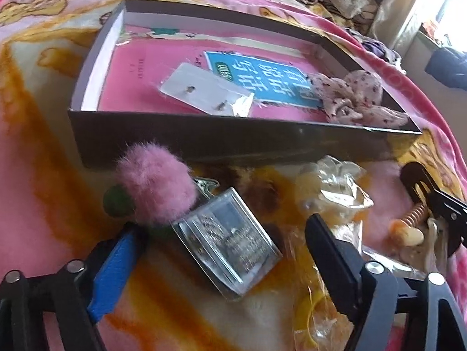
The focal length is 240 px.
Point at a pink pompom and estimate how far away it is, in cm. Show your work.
Position in the image: (155, 187)
Edge pixels: (140, 143), (174, 221)
Size in pixels = √((174 - 140)² + (221 - 143)²) = 85 px
Real size ≈ 3.6 cm
Distance from the camera = focal length × real size / size in pixels = 240 × 3.6 / 85 = 10.2 cm
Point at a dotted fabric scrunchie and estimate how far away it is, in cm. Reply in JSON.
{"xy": [353, 99], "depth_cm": 21.8}
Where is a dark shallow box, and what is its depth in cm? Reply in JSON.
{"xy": [231, 138], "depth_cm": 12.8}
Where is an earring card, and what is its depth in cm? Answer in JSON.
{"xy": [204, 93], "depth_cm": 17.1}
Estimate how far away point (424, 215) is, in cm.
15.7
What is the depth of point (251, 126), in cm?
12.4
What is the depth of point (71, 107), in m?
0.093
